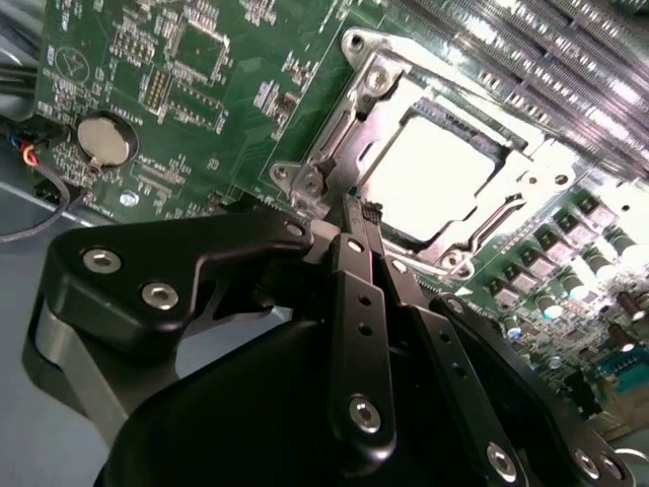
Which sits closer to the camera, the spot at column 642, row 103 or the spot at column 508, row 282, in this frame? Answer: the spot at column 642, row 103
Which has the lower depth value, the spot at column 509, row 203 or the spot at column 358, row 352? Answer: the spot at column 358, row 352
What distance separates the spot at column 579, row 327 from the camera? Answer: 7.9 inches
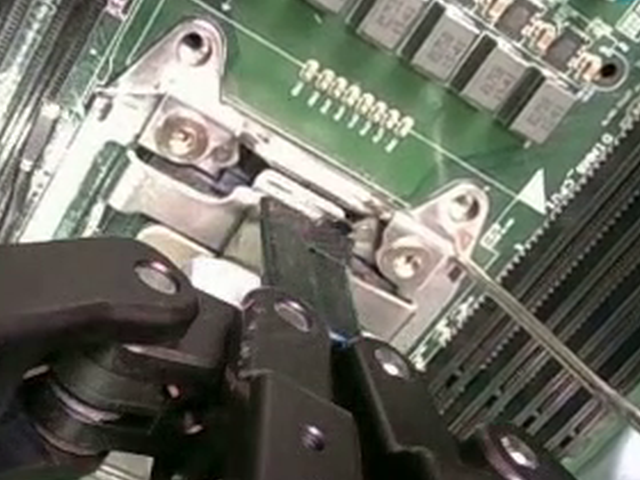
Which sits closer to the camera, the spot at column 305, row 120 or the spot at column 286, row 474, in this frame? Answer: the spot at column 286, row 474
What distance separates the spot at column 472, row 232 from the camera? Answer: 6.7 inches
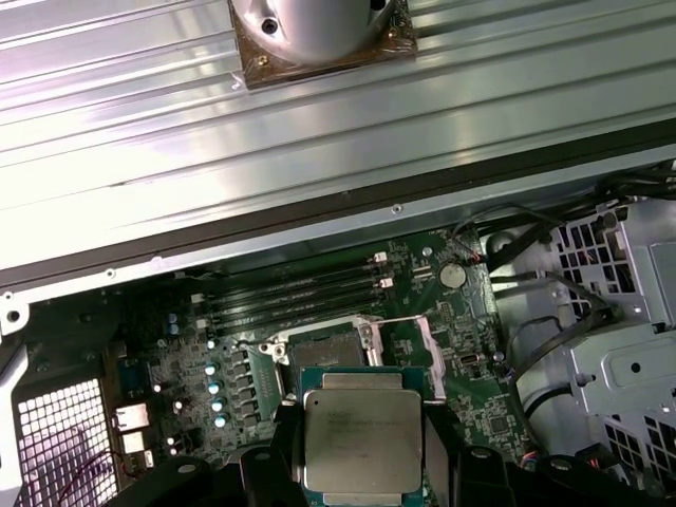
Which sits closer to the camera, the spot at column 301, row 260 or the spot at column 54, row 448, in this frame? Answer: the spot at column 54, row 448
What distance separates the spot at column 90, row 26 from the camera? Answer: 15.3 inches
